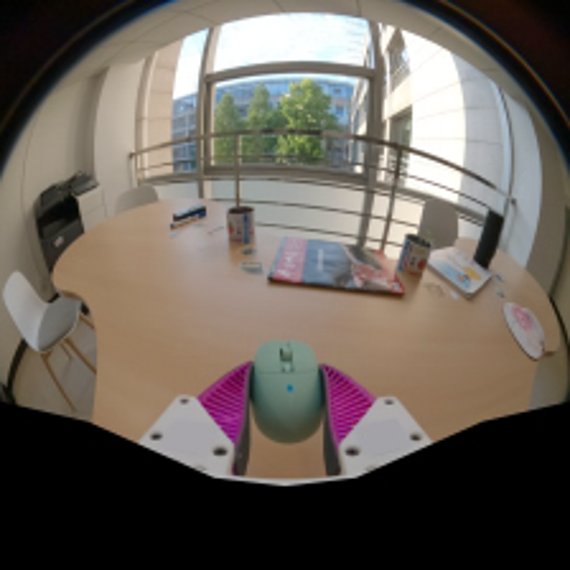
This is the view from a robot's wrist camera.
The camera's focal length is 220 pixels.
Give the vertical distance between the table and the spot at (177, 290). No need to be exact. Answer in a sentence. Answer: It's 0 millimetres up.
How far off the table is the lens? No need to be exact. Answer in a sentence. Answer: The camera is at 251 millimetres.
